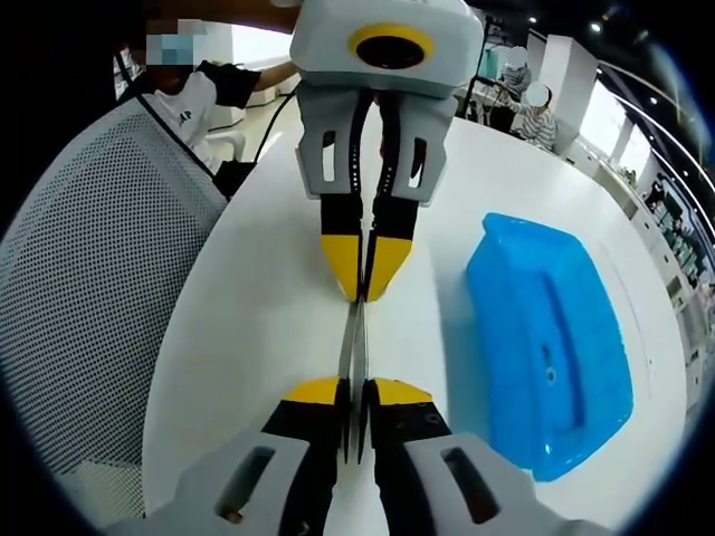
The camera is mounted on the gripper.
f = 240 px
Quick one: depth of the tweezers at (354,335)?
(A) 9.4 centimeters
(B) 14.1 centimeters
B
Would the container at (547,335) be more than 7 centimeters from the camera in this shot?
(A) Yes
(B) No
A
Straight-line distance, the container at (547,335) to the tweezers at (354,335)?
(A) 6.4 centimeters
(B) 15.9 centimeters
(C) 10.1 centimeters
B
Please determine how far apart the point at (293,260) and the point at (496,294) are.
(A) 14.3 centimeters
(B) 8.0 centimeters
A
How far away does the point at (249,150) sit from the point where this was shot?
(A) 352.9 centimeters
(B) 95.5 centimeters
(C) 183.5 centimeters
(D) 678.6 centimeters
C
Which of these is closer to the viewer: the point at (487,109) or the point at (267,299)?
(A) the point at (267,299)
(B) the point at (487,109)
A
Range to the point at (183,315)?
(A) 6.3 centimeters
(B) 1.4 centimeters
(C) 13.4 centimeters
(D) 2.9 centimeters
C
